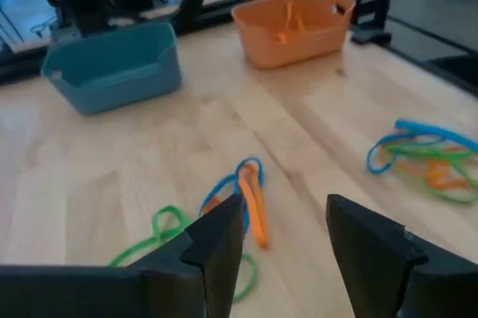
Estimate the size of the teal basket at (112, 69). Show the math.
True size ~ 14.0 cm
Opposite edges: (54, 85), (175, 51)
Apparent size = sqrt((175 - 54)**2 + (85 - 51)**2) = 126 px
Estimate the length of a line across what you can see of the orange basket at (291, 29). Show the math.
True size ~ 14.2 cm
Opposite edges: (239, 33), (345, 33)
Apparent size = 345 - 239 = 106 px
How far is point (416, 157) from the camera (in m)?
0.256
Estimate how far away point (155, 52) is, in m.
0.402
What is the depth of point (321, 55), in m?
0.399
